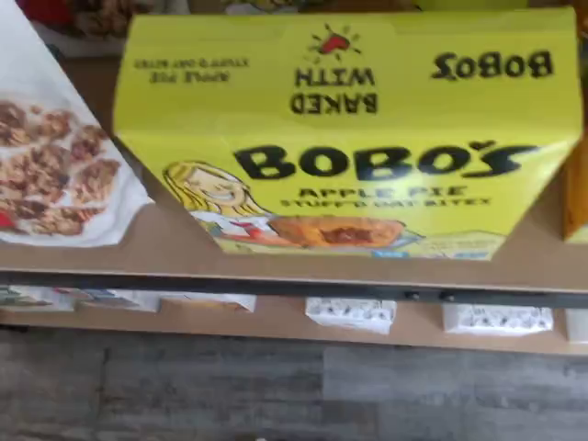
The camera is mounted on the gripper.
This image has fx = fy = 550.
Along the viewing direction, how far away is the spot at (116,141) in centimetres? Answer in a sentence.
The distance from the camera to the spot at (116,141) is 36.1 cm.

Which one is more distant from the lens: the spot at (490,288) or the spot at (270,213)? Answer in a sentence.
Between the spot at (270,213) and the spot at (490,288), the one that lies farther from the camera is the spot at (490,288).

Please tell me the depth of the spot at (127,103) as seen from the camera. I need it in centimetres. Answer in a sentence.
Looking through the camera, the spot at (127,103) is about 19.3 cm away.

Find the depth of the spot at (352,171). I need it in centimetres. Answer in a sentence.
In camera coordinates, the spot at (352,171) has a depth of 20.3 cm.

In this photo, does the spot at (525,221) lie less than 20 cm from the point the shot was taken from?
no

